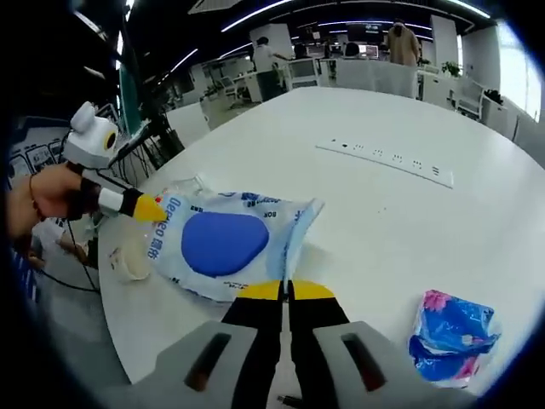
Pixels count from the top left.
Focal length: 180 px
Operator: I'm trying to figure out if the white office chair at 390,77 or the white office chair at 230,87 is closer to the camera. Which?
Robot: white office chair at 390,77
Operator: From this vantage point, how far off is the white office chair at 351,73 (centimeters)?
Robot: 76.3
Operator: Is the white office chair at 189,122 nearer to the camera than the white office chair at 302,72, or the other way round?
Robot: white office chair at 189,122
